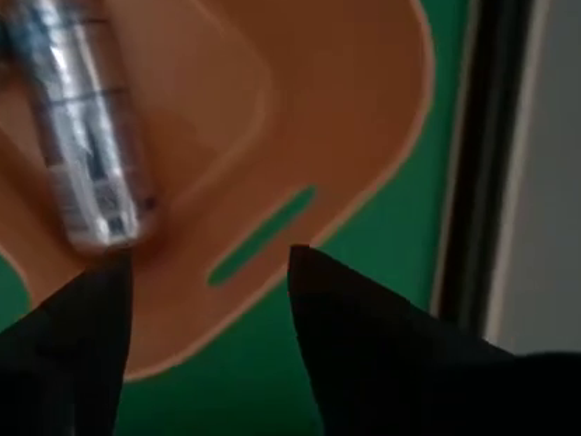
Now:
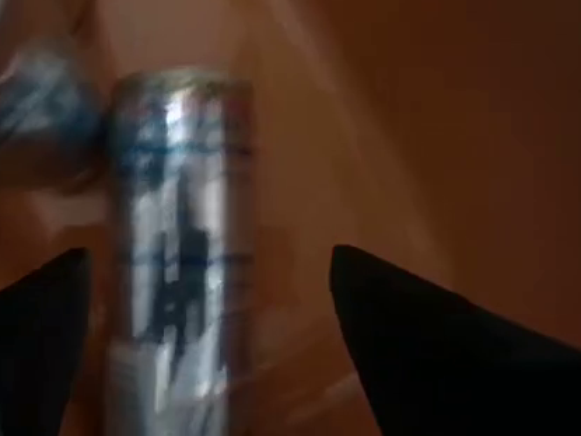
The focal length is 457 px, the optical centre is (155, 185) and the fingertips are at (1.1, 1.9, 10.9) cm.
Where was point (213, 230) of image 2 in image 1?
[91, 75]
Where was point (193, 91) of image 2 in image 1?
out of view
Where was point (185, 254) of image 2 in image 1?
[76, 94]
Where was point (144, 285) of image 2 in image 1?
[56, 121]
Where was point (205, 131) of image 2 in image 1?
[66, 12]
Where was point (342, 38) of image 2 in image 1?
out of view
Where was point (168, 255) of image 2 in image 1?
[66, 98]
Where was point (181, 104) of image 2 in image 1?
out of view
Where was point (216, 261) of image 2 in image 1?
[98, 95]
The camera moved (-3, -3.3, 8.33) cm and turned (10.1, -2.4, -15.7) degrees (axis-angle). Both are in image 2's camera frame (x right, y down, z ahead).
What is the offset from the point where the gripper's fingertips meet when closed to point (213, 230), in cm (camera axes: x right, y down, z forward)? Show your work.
Same point in image 1: (91, 75)
Lens distortion: small
Without the rotation = (91, 75) rotated by (-10.1, 2.4, 15.7) degrees = (132, 147)
Disparity in y = 147 - 230 = -83 px
Pixels from centre = 147 - 185 = -38 px
Depth = (focal length * move down - pixels from centre * move ahead) / disparity = (457 * (-3.3) - (-38) * 8.33) / (-83) = (-1508.1 - (-316.54)) / (-83) = -1191.56 / (-83) = 14.4 cm
Right of the camera = (x - centre x) * depth / focal length = (213 - 155) * 14.4 / 457 = 1.8 cm
Down from the camera = (y - centre y) * depth / focal length = (230 - 185) * 14.4 / 457 = 1.4 cm
Offset = (right, down, depth) - fingertips = (1.8, 1.4, 14.4) - (1.1, 1.9, 10.9) = (0.7, -0.5, 3.5) cm
Between the fingers? no
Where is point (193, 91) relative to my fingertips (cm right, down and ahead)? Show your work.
Same point in image 1: out of view, so can't triangulate
Depth by eye: about 14.5 cm
Right of the camera = (x - centre x) * depth / focal length = (193 - 155) * 14.5 / 457 = 1.2 cm
Down from the camera = (y - centre y) * depth / focal length = (91 - 185) * 14.5 / 457 = -3.0 cm
Offset = (right, down, depth) - fingertips = (1.2, -3.0, 14.5) - (1.1, 1.9, 10.9) = (0.1, -4.9, 3.6) cm
Between the fingers? no
